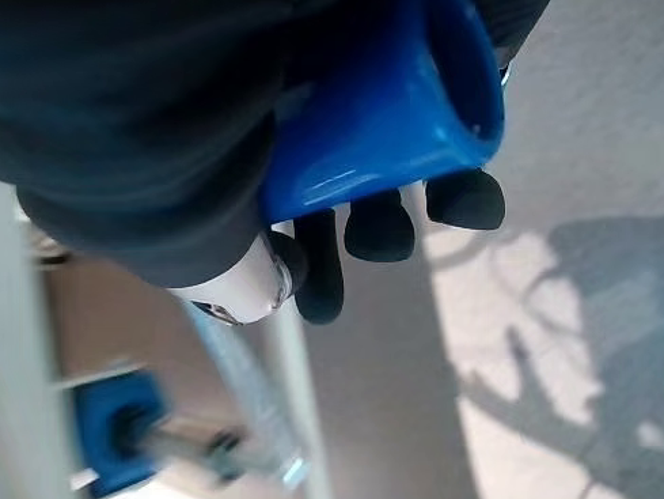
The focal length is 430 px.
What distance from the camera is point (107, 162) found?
0.05m

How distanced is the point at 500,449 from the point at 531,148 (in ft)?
1.08

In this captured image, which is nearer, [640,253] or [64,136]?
[64,136]

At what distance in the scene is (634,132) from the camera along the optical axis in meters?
0.40

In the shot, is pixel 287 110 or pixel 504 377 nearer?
pixel 287 110

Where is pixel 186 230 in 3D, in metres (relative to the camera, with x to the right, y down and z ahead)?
(-0.023, -0.003, 0.067)

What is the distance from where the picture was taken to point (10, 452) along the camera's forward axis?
0.521ft

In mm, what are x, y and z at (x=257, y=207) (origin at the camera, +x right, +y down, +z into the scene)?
(-16, -9, 90)

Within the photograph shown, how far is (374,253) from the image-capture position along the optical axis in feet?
0.46

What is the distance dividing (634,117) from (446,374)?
317 mm

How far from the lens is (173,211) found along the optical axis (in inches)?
2.49

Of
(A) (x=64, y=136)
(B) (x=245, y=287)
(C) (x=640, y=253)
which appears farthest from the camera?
(C) (x=640, y=253)

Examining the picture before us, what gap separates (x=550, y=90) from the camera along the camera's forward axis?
1.408ft

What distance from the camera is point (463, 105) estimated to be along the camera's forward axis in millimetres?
84

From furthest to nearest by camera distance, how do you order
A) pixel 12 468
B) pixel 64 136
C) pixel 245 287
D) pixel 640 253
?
pixel 640 253 → pixel 12 468 → pixel 245 287 → pixel 64 136

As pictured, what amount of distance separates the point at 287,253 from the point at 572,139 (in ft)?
1.34

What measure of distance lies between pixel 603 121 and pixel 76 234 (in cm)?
46.9

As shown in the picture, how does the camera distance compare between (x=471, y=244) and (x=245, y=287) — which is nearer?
(x=245, y=287)

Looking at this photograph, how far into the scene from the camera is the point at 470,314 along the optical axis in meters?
0.48

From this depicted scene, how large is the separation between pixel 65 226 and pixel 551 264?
1.503 feet

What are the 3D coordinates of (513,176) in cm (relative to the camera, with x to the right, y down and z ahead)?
(18.6, -7.5, 44.9)

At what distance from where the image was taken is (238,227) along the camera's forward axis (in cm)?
7.9

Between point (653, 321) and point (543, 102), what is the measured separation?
9.13 inches
